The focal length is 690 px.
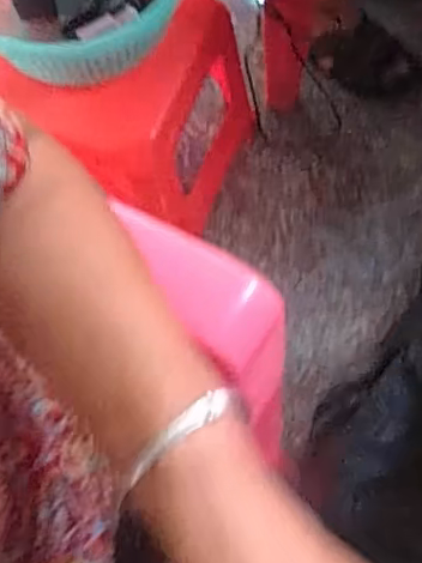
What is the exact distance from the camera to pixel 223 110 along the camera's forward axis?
0.982 metres

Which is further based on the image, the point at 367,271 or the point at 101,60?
the point at 367,271

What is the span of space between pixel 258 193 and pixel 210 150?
9.9 centimetres

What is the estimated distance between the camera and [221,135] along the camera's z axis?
0.996 metres

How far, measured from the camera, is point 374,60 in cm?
97.3

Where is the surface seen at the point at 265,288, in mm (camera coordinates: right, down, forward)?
(29, 3, 368)

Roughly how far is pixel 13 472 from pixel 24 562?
41 millimetres

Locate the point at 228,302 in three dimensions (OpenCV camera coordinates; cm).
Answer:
(1.0, 1.1, 37.1)

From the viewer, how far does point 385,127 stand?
968mm

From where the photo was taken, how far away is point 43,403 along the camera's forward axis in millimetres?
377

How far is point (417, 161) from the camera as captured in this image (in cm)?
94.5

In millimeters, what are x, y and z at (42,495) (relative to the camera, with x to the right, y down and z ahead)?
(-82, 105, 345)

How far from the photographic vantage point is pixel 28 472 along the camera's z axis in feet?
1.136

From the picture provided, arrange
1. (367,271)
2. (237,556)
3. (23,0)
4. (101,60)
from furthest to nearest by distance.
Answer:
(367,271) > (23,0) > (101,60) > (237,556)

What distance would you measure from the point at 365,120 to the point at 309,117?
79mm

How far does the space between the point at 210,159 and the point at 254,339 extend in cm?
66.7

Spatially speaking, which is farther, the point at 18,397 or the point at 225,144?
the point at 225,144

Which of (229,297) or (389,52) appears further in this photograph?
(389,52)

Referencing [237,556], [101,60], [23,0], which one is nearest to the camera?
[237,556]

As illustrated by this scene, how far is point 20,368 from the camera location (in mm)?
388

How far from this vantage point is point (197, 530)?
202mm

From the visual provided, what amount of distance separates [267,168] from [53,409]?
67.2 cm

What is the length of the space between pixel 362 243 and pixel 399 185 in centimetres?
9.9
